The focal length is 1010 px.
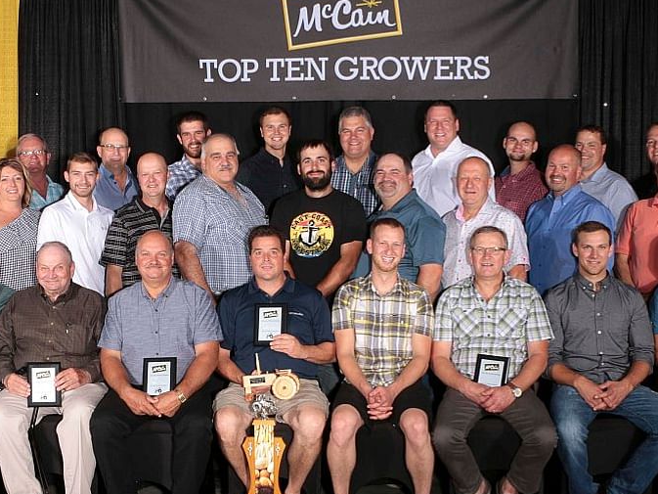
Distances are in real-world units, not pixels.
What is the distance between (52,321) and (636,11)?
3.47 meters

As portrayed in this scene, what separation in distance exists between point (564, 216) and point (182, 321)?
1.83 meters

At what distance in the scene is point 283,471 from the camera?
13.0 feet

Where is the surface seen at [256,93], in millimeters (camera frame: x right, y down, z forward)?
(-391, -828, 5502)

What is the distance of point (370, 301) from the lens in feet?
13.4

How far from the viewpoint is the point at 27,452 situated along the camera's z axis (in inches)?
154

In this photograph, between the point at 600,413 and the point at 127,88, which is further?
the point at 127,88

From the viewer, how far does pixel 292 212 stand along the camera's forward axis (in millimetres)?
4545

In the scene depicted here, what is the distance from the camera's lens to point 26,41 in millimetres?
5632

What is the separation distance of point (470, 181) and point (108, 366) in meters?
1.73

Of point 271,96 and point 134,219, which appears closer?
point 134,219

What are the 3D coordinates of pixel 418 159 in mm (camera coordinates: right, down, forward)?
(463, -448, 5241)

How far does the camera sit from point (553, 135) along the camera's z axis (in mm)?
5521

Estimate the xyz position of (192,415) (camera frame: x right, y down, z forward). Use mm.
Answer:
(-530, 651, 3905)

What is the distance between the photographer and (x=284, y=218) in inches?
179

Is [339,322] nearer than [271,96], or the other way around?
[339,322]

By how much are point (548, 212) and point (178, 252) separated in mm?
1727

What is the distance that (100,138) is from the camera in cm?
521

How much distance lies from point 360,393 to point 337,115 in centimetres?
200

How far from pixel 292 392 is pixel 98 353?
35.7 inches

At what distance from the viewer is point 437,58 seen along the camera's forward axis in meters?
5.45
